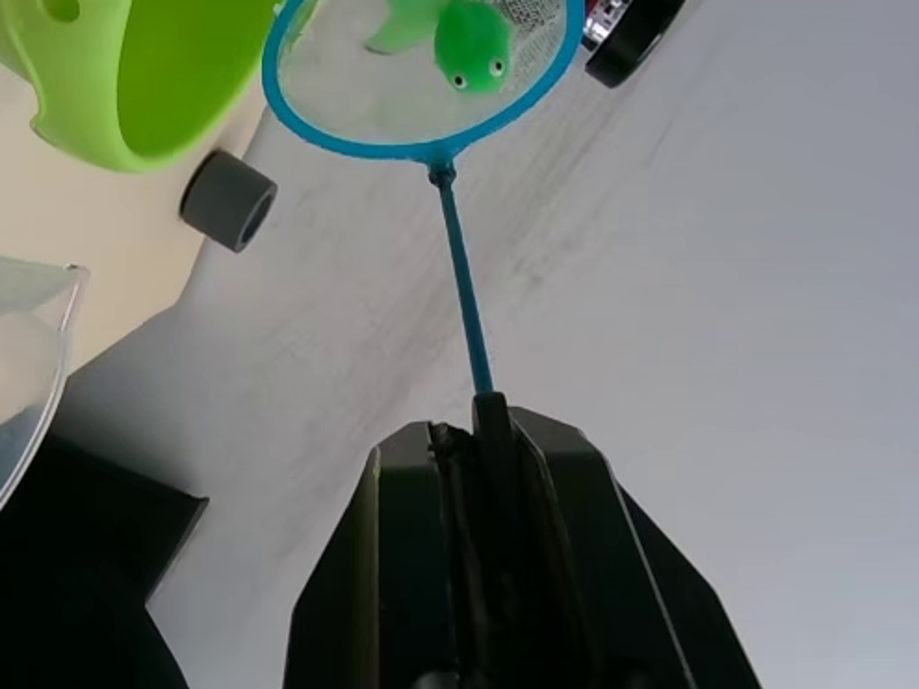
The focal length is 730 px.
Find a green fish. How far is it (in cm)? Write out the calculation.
Position in the image: (468, 41)
Opposite edges: (374, 33), (511, 33)
Size in pixels = 511 - 374 = 137 px
Actual size ≈ 3.3 cm
Distance = focal length * actual size / size in pixels = 730 * 3.3 / 137 = 17.6 cm
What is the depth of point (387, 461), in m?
0.076
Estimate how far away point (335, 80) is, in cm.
17.5
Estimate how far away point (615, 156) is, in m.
0.573
